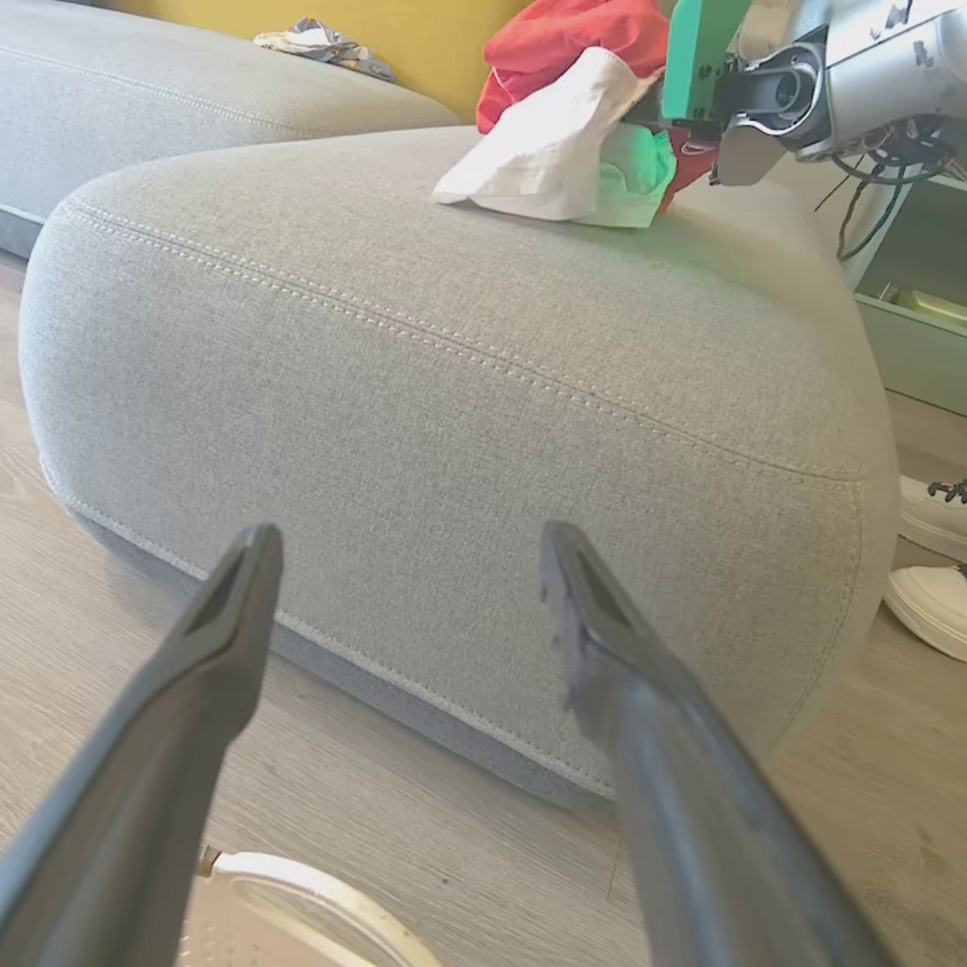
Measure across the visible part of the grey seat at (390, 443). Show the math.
Physical size ≈ 53.9 cm
Edge pixels: (22, 374), (895, 539)
Size in the image = sqrt((895 - 22)^2 + (539 - 374)^2) = 888 px
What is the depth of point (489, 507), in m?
0.34
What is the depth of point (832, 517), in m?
0.30
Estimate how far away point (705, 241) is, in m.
0.47
